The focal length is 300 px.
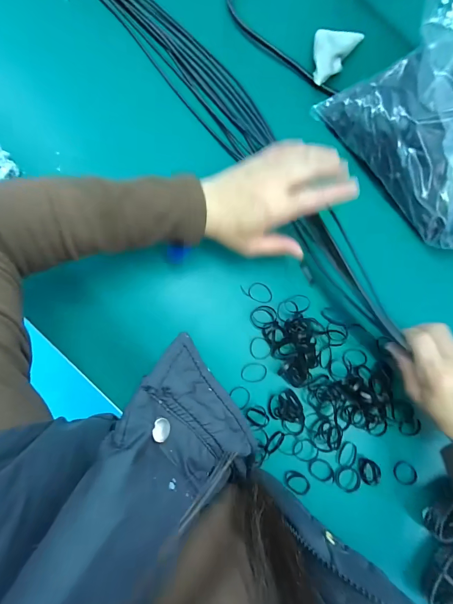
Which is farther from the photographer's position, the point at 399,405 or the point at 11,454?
the point at 399,405

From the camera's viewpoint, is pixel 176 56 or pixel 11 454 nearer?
pixel 11 454

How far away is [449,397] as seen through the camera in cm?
28.7

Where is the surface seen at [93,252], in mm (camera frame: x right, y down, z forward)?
(-122, -45, 276)

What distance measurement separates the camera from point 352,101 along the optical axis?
0.365 m

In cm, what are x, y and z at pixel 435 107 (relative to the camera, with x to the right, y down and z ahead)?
(22.9, -21.3, 33.2)

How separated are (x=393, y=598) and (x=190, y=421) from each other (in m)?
0.176

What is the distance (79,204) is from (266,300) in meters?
0.222

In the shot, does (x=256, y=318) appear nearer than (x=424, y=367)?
No

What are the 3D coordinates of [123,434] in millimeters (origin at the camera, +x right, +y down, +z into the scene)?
(-43, 56, 127)

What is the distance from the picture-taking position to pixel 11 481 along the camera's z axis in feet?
0.390

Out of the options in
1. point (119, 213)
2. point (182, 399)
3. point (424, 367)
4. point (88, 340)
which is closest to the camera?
point (182, 399)

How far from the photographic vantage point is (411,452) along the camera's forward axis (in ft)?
1.214

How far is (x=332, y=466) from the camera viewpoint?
0.355 m

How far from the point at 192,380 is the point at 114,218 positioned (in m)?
0.169

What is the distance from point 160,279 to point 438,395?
1.045 ft

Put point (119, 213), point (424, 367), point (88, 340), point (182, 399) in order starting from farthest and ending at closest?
point (88, 340), point (424, 367), point (119, 213), point (182, 399)

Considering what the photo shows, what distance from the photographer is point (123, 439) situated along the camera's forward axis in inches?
4.98

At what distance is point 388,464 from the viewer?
14.62 inches

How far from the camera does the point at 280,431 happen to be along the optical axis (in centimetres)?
35.2

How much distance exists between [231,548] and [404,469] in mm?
291

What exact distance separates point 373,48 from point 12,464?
56.5cm

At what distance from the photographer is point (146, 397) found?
14.0 centimetres
